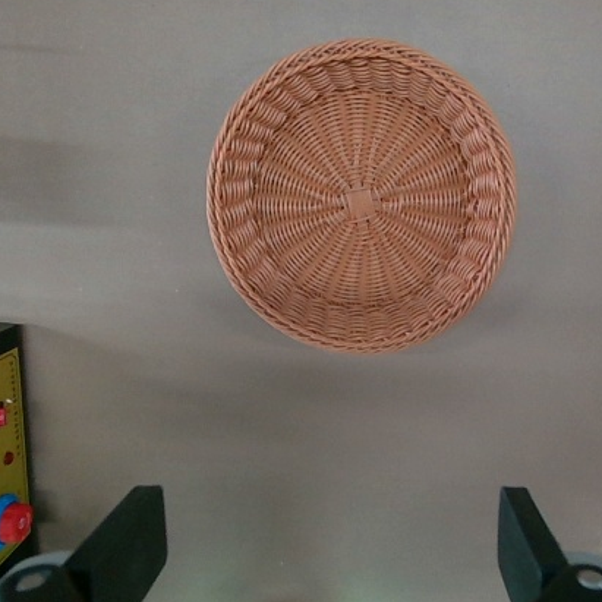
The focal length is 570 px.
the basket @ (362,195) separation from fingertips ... 44.7 cm
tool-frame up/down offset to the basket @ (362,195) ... up by 10.2 cm
